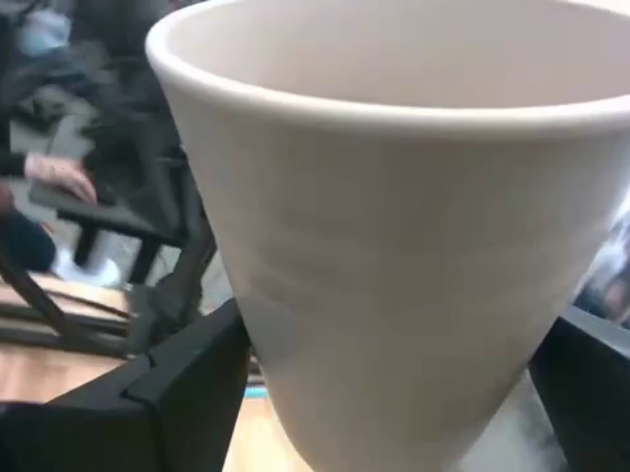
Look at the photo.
1. the beige-grey tapered ceramic mug less than 5 centimetres from the end effector fingertips
no
